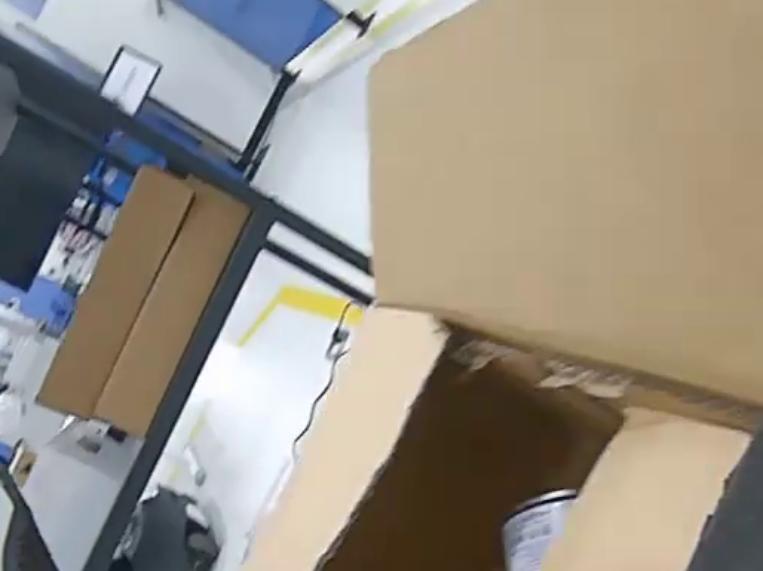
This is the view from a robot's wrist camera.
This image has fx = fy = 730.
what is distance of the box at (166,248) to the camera Maybe 784mm.
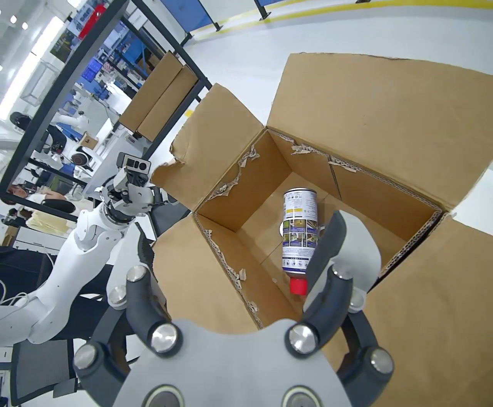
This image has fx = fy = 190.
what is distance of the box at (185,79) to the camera Maybe 648mm.
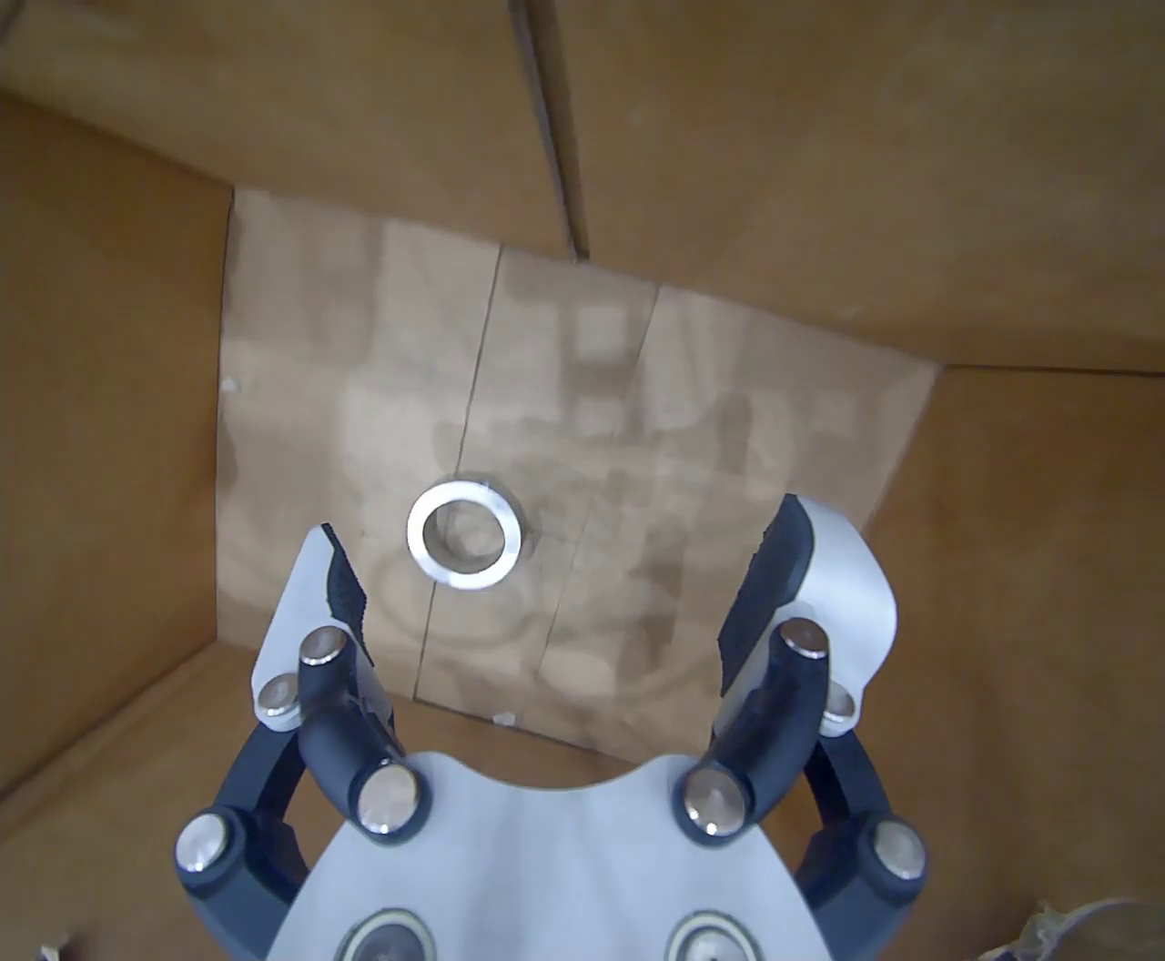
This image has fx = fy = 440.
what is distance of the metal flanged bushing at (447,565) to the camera Maybe 197mm.
